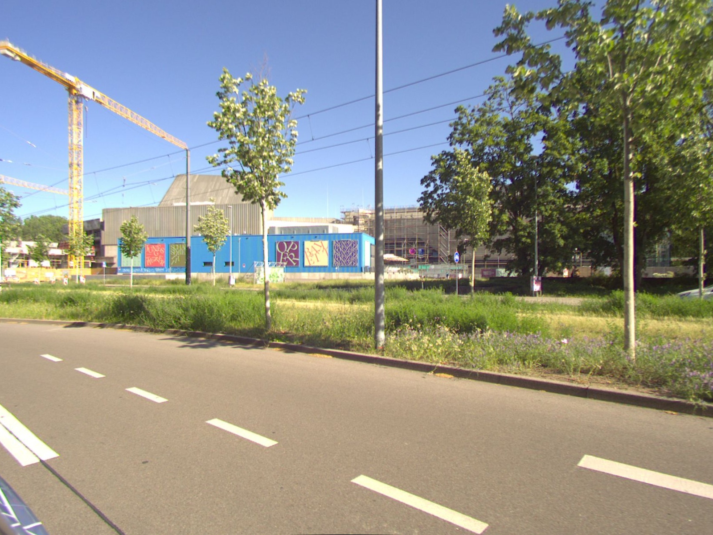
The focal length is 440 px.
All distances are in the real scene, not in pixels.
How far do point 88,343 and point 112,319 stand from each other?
3277mm

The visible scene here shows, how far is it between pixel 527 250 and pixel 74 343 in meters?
27.1

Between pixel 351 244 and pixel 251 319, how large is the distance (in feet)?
215

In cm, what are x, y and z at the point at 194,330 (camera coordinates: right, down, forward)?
(-389, 146, 1058)

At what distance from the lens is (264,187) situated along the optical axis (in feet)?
32.7

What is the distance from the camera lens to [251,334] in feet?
31.8

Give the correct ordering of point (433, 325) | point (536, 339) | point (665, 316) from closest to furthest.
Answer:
point (536, 339), point (433, 325), point (665, 316)

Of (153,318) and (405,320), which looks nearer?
(405,320)

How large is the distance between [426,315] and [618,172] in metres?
29.6

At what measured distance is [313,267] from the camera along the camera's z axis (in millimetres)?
77815

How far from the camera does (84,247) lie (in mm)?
43298

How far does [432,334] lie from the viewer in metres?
7.98

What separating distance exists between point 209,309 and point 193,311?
0.39 meters

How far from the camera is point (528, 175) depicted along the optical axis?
33505mm

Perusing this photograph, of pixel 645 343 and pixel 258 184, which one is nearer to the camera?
pixel 645 343

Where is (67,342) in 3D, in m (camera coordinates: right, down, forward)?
(-6.59, 1.67, 10.02)

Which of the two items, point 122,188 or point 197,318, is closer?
point 197,318

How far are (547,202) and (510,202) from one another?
88.9 inches

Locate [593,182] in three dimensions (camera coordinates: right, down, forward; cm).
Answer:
(1541, -539, 2915)

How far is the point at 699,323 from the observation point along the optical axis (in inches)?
419

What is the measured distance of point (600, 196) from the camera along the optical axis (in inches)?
1239

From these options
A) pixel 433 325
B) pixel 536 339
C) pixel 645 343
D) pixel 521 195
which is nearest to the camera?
pixel 645 343

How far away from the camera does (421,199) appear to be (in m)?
32.4
